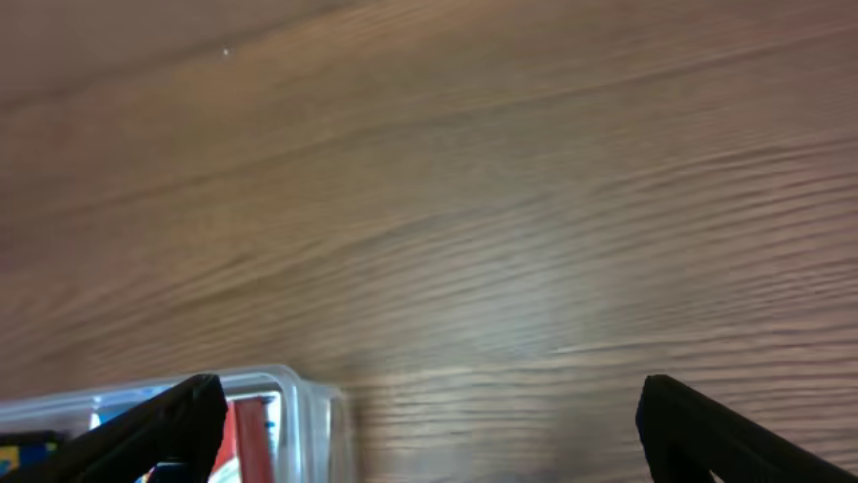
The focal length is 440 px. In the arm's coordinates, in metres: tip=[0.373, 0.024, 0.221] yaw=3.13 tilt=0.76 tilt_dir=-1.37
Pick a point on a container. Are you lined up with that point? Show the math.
Container: pixel (309, 408)
Spot straight below the gripper: (486, 385)
Offset right in the picture ≈ -0.096 m
Offset up in the picture ≈ -0.013 m
Picture right, in the arm's axes = (cos(yaw), sin(yaw)) = (cos(3.13), sin(3.13)) = (-1.000, 0.012)
Picture up, in the arm's axes = (-sin(yaw), cos(yaw)) = (-0.012, -1.000)
Move = offset right · picture right + offset up · picture up = -0.096 · (-1.000, 0.012) + (-0.013) · (-0.012, -1.000) = (0.096, 0.012) m
Goal = tip + move = (0.373, 0.024) + (0.096, 0.012) = (0.469, 0.036) m
Distance to move = √(0.096² + 0.012²) = 0.097 m
Lined up (within 0.02 m)? 0.097 ≥ 0.02, so no
